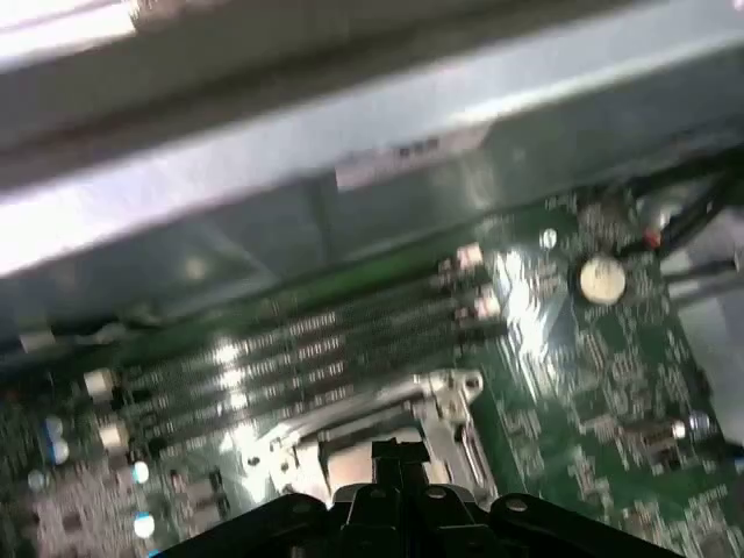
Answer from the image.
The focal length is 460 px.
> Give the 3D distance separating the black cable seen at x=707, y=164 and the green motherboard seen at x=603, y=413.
~13.3 cm
